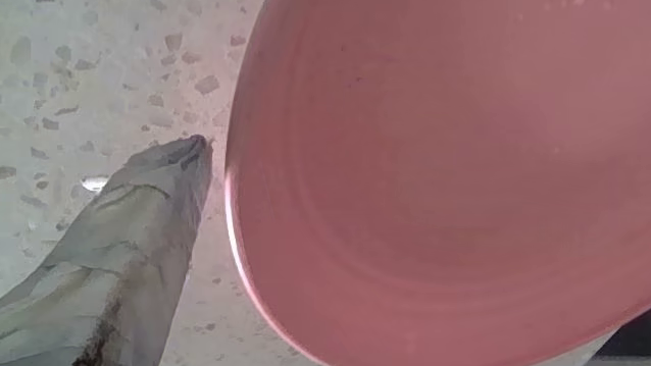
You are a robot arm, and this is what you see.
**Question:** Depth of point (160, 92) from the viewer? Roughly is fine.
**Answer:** 15 centimeters

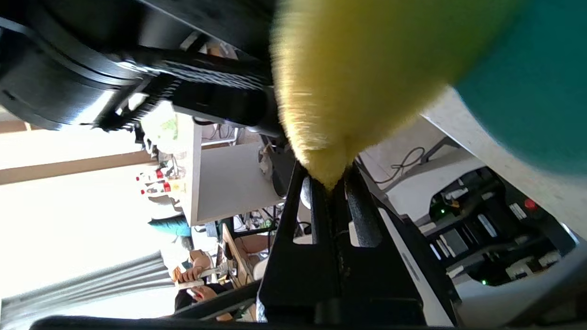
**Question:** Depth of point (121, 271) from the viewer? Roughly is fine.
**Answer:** 364 centimeters

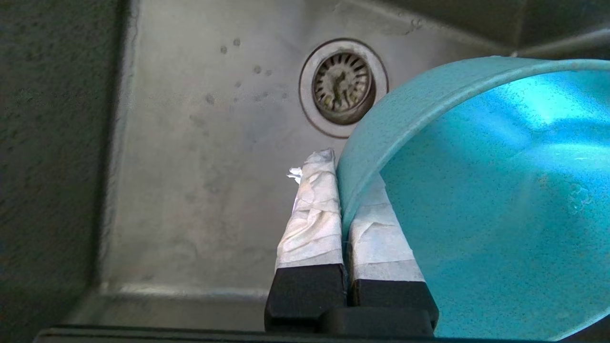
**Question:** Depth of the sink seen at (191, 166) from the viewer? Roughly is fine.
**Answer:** 34 centimeters

